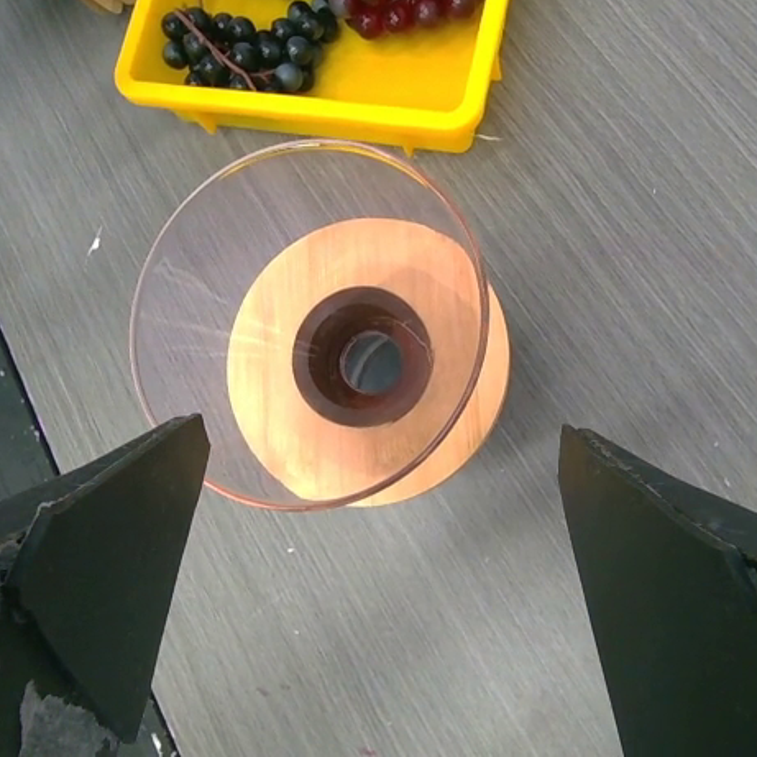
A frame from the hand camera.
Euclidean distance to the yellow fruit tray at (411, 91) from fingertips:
13.7 in
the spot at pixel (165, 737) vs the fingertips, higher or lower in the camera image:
lower
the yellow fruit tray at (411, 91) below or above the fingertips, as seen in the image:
above
